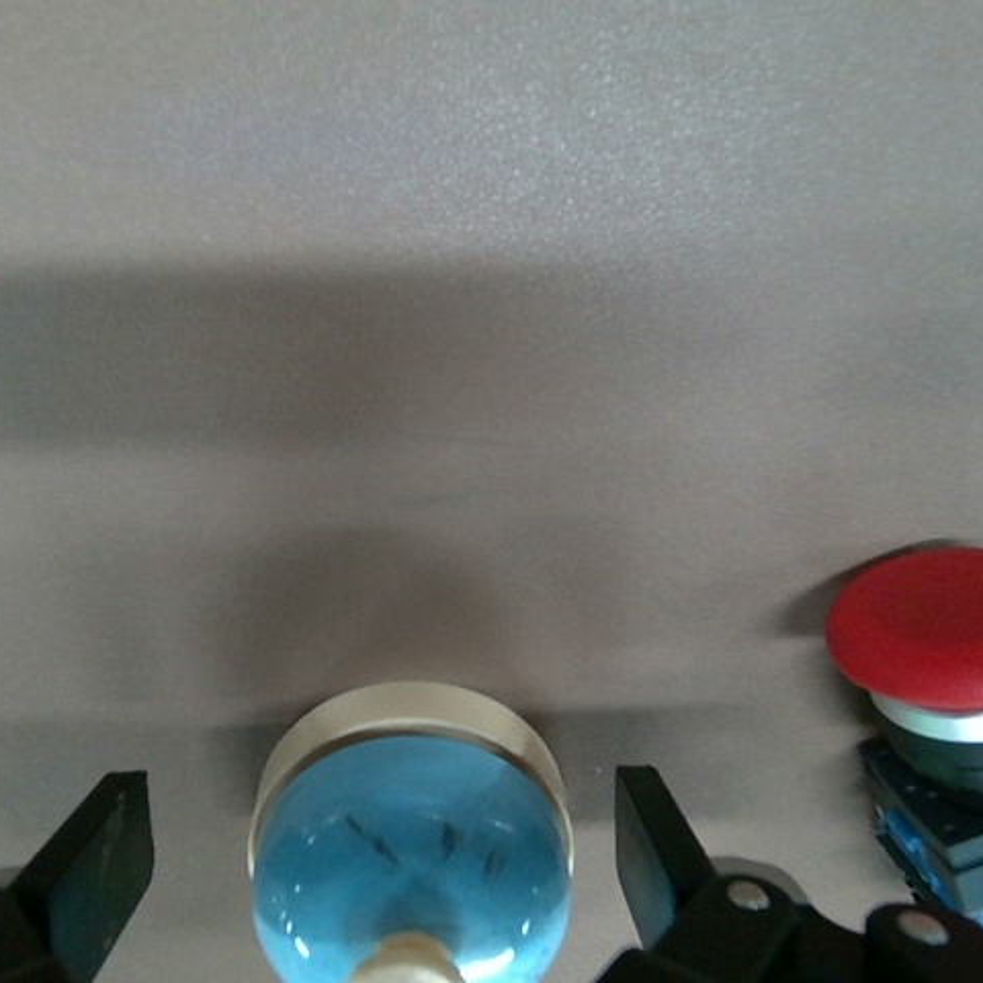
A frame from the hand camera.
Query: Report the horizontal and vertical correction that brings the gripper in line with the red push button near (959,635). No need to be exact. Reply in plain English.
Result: You'd go 94 mm right and 41 mm up.
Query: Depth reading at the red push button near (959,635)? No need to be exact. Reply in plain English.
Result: Close to 126 mm.
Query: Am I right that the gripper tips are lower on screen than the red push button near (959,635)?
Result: Yes.
